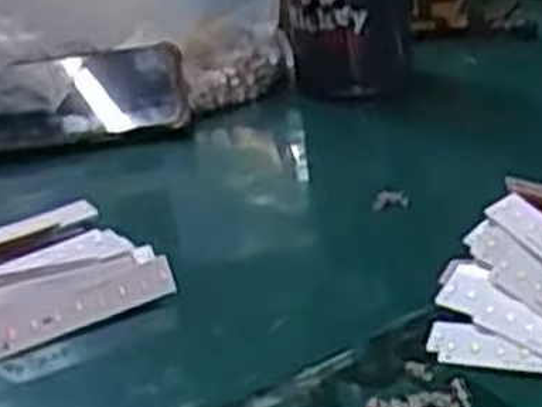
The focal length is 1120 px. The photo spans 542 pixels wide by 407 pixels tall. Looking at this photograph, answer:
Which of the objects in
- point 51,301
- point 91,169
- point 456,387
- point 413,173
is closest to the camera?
point 456,387

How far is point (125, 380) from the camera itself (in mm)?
461

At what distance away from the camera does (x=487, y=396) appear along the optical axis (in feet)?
1.35

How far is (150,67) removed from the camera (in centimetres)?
76.1

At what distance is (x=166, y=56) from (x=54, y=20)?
0.286 feet

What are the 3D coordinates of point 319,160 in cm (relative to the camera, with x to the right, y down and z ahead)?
(3.3, -2.9, 78.0)

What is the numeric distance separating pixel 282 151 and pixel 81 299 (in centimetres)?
29.4

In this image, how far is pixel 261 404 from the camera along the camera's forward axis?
42.2 centimetres

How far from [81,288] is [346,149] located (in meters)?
0.32

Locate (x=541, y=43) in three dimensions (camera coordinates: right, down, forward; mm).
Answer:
(195, -116, 796)

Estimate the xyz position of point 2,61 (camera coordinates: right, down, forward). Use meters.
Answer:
(-0.170, -0.090, 0.730)

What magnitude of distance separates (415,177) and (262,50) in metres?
0.15

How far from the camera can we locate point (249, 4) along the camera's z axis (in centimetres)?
86.7

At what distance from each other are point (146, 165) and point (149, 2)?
14.2 centimetres

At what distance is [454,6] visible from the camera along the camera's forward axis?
0.85m

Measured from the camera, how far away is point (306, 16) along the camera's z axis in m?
0.74

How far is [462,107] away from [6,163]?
12.19 inches

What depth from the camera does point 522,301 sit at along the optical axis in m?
0.44

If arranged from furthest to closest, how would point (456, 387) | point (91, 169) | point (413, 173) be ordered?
point (413, 173) > point (91, 169) > point (456, 387)

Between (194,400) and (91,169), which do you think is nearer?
(194,400)

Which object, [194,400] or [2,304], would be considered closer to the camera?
[194,400]

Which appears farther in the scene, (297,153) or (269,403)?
(297,153)

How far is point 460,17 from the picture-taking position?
83.8 centimetres
